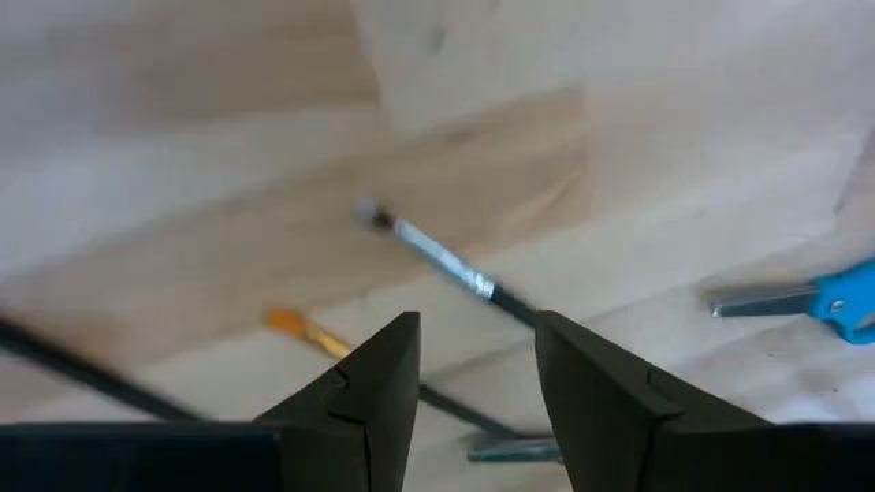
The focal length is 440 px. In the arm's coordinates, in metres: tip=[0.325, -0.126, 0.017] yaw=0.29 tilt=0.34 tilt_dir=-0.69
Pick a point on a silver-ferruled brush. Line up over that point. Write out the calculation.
Silver-ferruled brush: at (440, 260)
Where the gripper would land: (455, 255)
Error right in the picture ≈ -0.004 m
Error up in the picture ≈ -0.001 m
Picture right, in the arm's axes = (cos(yaw), sin(yaw)) = (cos(0.29), sin(0.29)) = (0.958, 0.286)
Picture up, in the arm's axes = (-sin(yaw), cos(yaw)) = (-0.286, 0.958)
Move = error right · picture right + error up · picture up = -0.004 · (0.958, 0.286) + (-0.001) · (-0.286, 0.958) = (-0.004, -0.002) m
Target = tip + move = (0.325, -0.126) + (-0.004, -0.002) = (0.321, -0.128) m
Length of the move = √((-0.004)² + (-0.002)²) = 0.004 m
Lined up before the move (within 0.02 m)? 0.004 < 0.02, so yes
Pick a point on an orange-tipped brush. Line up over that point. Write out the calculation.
Orange-tipped brush: at (306, 328)
Where the gripper would land: (455, 255)
Error right in the picture ≈ -0.047 m
Error up in the picture ≈ -0.022 m
Picture right, in the arm's axes = (cos(yaw), sin(yaw)) = (cos(0.29), sin(0.29)) = (0.958, 0.286)
Picture up, in the arm's axes = (-sin(yaw), cos(yaw)) = (-0.286, 0.958)
Move = error right · picture right + error up · picture up = -0.047 · (0.958, 0.286) + (-0.022) · (-0.286, 0.958) = (-0.039, -0.035) m
Target = tip + move = (0.325, -0.126) + (-0.039, -0.035) = (0.286, -0.161) m
Length of the move = √((-0.039)² + (-0.035)²) = 0.052 m
Lined up before the move (within 0.02 m)? 0.052 ≥ 0.02, so no
